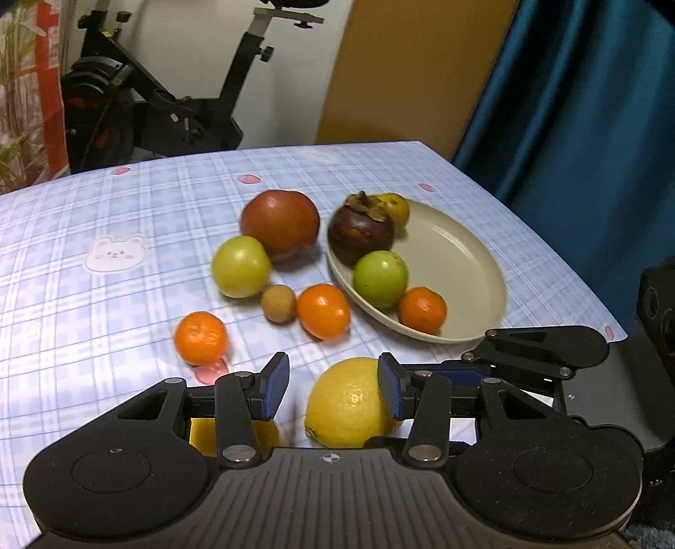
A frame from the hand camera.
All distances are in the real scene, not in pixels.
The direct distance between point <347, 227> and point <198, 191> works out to 7.5 inches.
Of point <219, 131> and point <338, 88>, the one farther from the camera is point <219, 131>.
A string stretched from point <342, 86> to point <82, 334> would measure 24.2 inches.
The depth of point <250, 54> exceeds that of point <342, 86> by 6.8 inches.
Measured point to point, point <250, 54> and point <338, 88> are 16.2 inches apart.
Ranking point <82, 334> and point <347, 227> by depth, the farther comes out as point <347, 227>.
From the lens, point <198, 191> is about 13.0 inches away.
